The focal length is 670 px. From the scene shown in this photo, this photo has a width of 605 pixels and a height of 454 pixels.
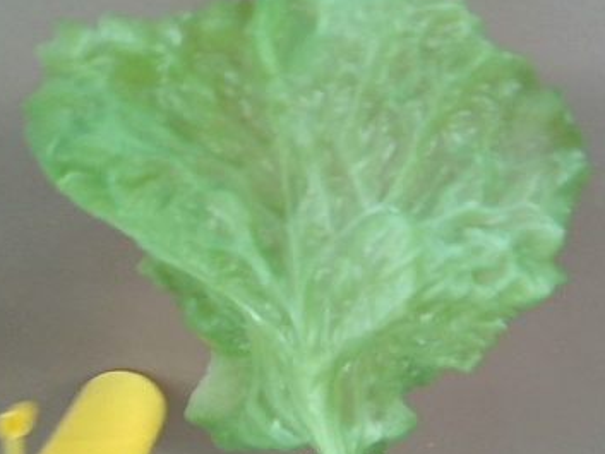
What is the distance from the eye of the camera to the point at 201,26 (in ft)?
0.431

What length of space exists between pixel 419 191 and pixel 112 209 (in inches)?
2.35

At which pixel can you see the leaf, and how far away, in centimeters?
[321,232], 13.4 centimeters

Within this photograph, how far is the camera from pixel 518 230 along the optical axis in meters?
0.138

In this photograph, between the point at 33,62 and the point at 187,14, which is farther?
the point at 33,62

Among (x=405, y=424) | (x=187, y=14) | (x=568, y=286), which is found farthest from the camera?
(x=568, y=286)

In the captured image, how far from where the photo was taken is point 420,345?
5.64 inches

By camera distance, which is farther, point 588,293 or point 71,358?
point 71,358

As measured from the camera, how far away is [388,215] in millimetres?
135

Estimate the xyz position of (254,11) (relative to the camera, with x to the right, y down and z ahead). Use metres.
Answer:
(-0.009, -0.041, 0.130)

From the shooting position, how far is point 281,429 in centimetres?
14.2

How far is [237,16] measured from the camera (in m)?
0.131

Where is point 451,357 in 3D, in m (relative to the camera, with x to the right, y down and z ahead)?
(0.034, 0.030, 0.148)

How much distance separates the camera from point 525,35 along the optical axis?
1.057 ft

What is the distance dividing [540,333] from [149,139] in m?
0.299

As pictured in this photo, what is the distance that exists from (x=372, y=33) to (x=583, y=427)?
342mm

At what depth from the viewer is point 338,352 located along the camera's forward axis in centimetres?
13.7
